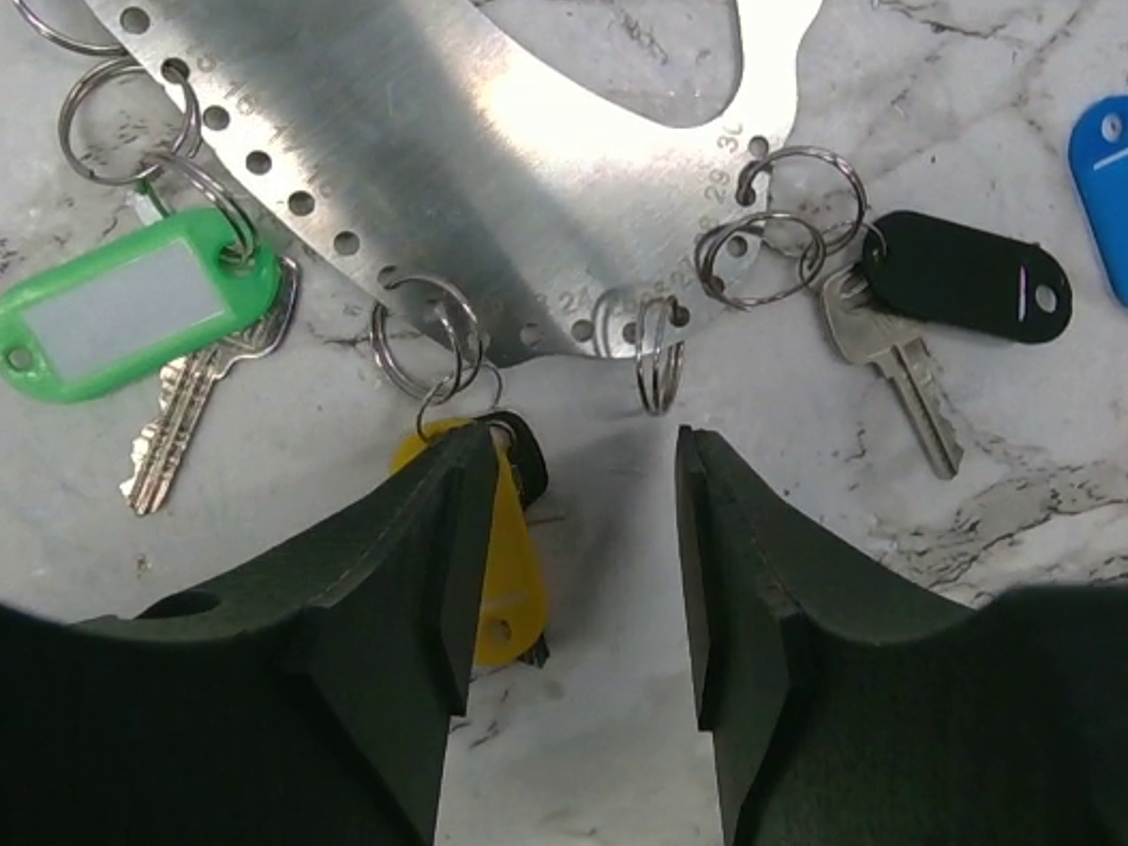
**Turn this picture through a full turn: is the green-tagged key located at column 88, row 326 then on the left or right of it?**
Left

**Looking from the camera, where would a wedge on the silver key located at column 867, row 337 stop it from drifting sideways into the yellow-tagged key located at column 512, row 622, right or left?**
Left

**If a divider is placed between the green-tagged key located at column 88, row 326 and the black-tagged key located at column 936, row 268, on which side of it in the image does the black-tagged key located at column 936, row 268 end up, left or right?**
Right

**Which is nearer to bumping into the bottom border of the picture: the yellow-tagged key located at column 512, row 622 or the black-tagged key located at column 936, row 268?**
The yellow-tagged key

**For a person facing the camera, which one is on their right, the silver key located at column 867, row 337 or the yellow-tagged key located at column 512, row 622?**
The yellow-tagged key

**Which is nearer to bumping into the bottom border of the picture: the black-tagged key located at column 936, row 268 or the yellow-tagged key located at column 512, row 622?**
The yellow-tagged key

